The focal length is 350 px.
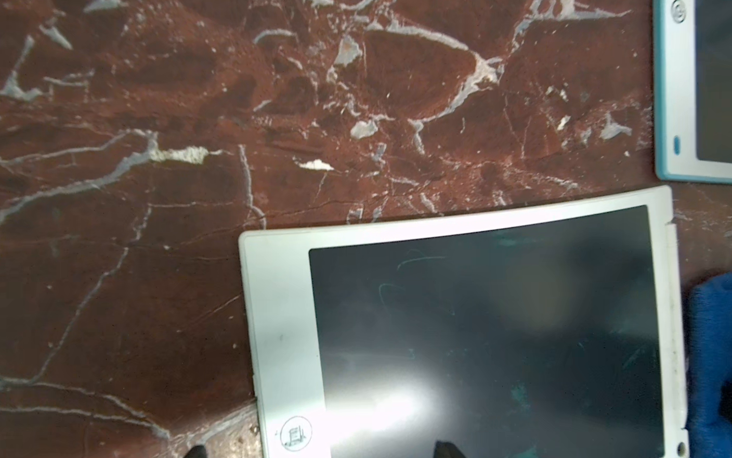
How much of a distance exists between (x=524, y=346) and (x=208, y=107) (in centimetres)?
18.3

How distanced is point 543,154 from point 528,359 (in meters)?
0.102

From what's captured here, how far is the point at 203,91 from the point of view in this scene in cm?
13.3

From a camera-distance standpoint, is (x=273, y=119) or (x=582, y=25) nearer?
(x=273, y=119)

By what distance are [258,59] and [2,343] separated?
0.437ft

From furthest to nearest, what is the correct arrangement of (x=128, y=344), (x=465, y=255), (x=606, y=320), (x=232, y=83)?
(x=606, y=320)
(x=465, y=255)
(x=232, y=83)
(x=128, y=344)

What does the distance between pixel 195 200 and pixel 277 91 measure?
0.176 feet

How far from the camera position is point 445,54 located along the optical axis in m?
0.181

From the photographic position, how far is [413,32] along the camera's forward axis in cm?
17.5

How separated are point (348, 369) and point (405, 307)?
0.037 m

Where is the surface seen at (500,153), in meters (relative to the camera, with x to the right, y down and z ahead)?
(0.067, -0.035, 0.192)

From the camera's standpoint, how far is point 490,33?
0.635 feet

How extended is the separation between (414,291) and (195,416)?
105 mm

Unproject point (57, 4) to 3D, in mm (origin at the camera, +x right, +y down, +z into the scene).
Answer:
(-107, -73, 115)

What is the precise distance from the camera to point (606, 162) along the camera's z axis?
0.223 metres

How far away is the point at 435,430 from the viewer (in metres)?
0.164

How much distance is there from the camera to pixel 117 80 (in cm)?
12.1

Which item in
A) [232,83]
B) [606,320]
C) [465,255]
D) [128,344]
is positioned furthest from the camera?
[606,320]

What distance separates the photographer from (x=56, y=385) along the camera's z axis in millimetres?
105

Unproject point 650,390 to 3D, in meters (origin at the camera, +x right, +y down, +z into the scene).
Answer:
(0.167, 0.091, 0.224)

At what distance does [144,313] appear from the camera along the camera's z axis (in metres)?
0.118

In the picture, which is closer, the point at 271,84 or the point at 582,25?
the point at 271,84
